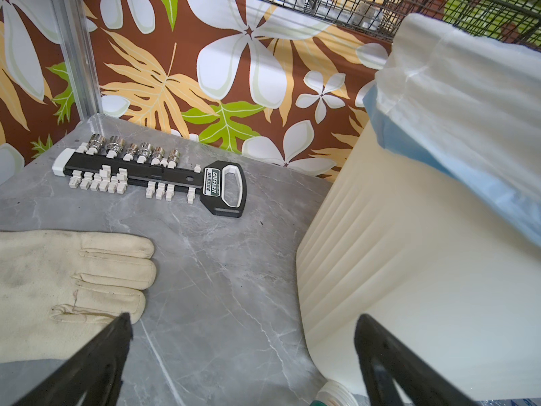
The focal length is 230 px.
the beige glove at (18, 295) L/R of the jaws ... left
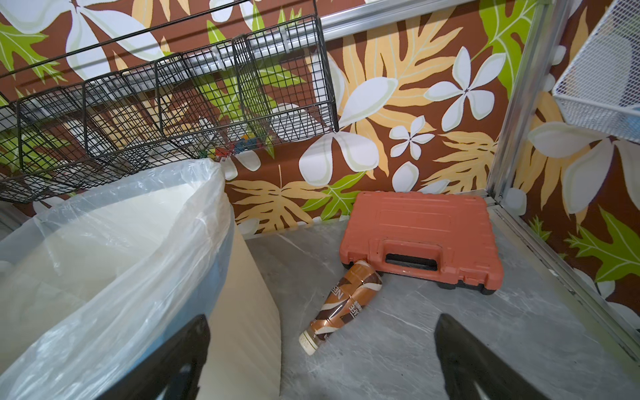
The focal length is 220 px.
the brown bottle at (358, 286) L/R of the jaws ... right
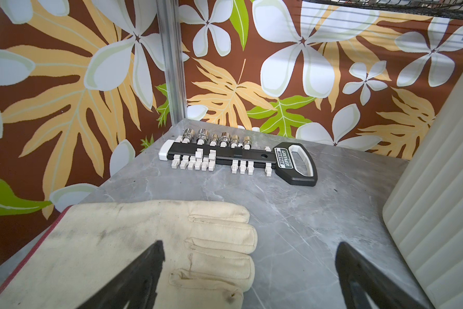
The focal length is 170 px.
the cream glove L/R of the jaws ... left
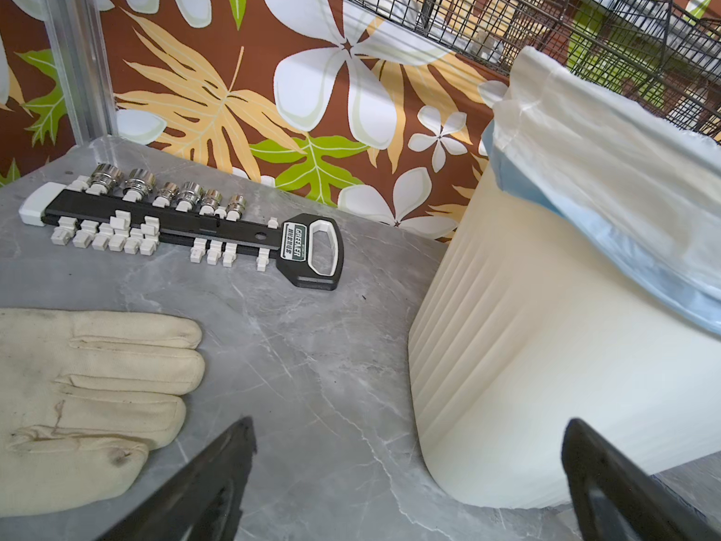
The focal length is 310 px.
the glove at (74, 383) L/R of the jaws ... left
